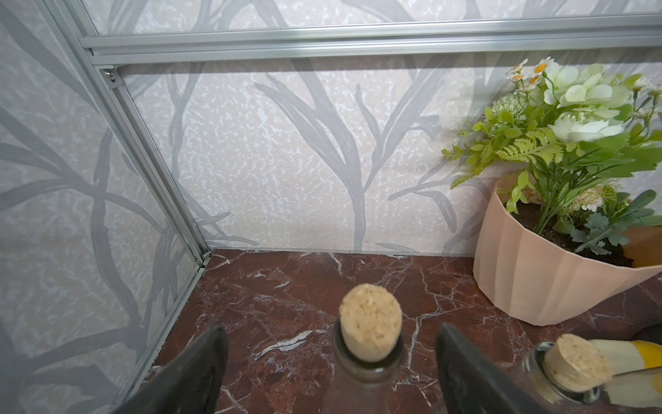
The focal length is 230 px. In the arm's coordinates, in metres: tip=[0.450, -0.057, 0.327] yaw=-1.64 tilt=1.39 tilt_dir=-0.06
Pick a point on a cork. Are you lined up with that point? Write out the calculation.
Cork: at (578, 367)
Where the gripper would land if lowered vertically: (329, 337)
Error right in the image ≈ 0.127 m
Error up in the image ≈ 0.004 m
Image right, in the arm's axes = (cos(yaw), sin(yaw)) = (cos(-1.64), sin(-1.64)) = (-0.069, -0.998)
Image up, in the arm's axes = (-sin(yaw), cos(yaw)) = (0.998, -0.069)
Move = error right * image right + error up * image up = 0.127 * (-0.069, -0.998) + 0.004 * (0.998, -0.069) = (-0.005, -0.127) m
Goal = tip + move = (0.450, -0.057) + (-0.005, -0.127) = (0.445, -0.184) m
Distance to move = sqrt((-0.005)^2 + (-0.127)^2) = 0.127 m
Lined up (within 0.02 m)? 0.127 >= 0.02, so no
